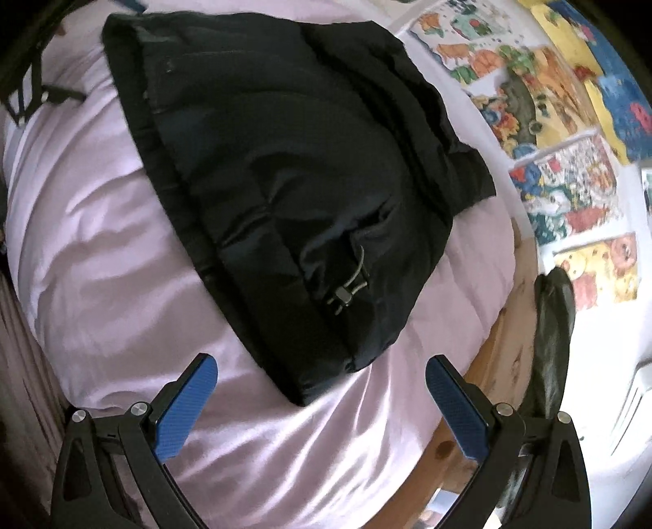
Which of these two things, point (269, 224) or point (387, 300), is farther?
point (387, 300)

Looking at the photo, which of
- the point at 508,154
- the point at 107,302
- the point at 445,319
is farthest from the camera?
the point at 508,154

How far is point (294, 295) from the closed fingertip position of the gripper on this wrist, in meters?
0.038

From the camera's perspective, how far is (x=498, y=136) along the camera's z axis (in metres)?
0.513

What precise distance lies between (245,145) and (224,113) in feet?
0.099

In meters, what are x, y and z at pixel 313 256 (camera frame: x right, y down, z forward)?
(-0.006, -0.017, 0.155)

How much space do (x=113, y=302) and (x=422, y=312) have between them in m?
0.302

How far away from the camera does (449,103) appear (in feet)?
1.795

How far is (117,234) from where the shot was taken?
0.120 metres

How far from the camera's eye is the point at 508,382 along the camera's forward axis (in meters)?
0.303

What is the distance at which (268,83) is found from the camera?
14.8cm

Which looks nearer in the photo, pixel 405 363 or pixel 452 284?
pixel 405 363

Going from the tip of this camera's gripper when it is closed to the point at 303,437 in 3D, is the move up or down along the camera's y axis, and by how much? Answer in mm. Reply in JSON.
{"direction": "down", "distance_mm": 70}

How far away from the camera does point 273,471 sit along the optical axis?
0.131 metres

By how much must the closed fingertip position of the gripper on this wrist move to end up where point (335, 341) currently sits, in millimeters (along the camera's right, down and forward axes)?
(6, -1, 19)

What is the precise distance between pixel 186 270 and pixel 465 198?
45.3 cm

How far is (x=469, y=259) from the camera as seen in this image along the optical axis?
36.3 centimetres

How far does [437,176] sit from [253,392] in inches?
16.05

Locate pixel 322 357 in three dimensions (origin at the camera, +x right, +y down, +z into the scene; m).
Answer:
(0.000, 0.044, 0.143)

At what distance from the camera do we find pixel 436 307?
0.298 metres

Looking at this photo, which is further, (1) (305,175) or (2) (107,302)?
(1) (305,175)

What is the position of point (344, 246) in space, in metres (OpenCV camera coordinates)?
(0.015, -0.025, 0.170)

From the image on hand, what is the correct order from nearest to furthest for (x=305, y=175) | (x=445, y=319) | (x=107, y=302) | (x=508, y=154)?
1. (x=107, y=302)
2. (x=305, y=175)
3. (x=445, y=319)
4. (x=508, y=154)

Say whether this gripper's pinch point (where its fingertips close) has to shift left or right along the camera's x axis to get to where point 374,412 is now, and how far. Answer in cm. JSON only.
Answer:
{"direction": "right", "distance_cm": 4.0}

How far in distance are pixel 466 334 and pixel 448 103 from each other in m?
0.694

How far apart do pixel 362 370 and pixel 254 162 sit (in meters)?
0.165

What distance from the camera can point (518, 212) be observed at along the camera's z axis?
1.960 feet
